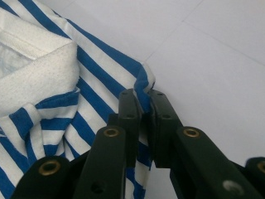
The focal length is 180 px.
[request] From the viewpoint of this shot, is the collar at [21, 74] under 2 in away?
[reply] No.
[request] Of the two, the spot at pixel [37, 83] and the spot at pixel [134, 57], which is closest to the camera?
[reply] The spot at pixel [37, 83].
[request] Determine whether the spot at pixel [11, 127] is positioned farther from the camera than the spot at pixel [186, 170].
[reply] Yes.
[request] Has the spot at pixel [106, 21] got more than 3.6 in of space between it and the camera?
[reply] Yes.
